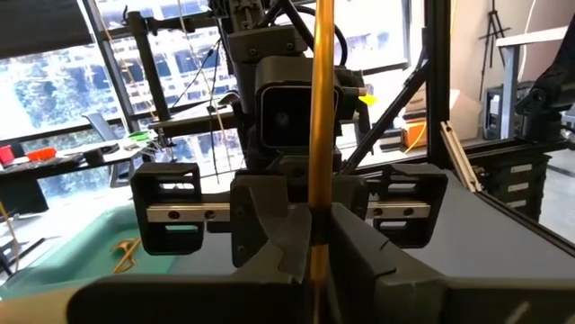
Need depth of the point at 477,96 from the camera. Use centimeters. 304.5 cm
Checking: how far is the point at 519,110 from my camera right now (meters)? 0.629 m
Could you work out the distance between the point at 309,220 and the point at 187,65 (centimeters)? 296.3 cm
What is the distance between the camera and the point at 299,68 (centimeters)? 16.9 cm
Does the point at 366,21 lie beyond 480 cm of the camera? nope
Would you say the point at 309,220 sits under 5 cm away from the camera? nope
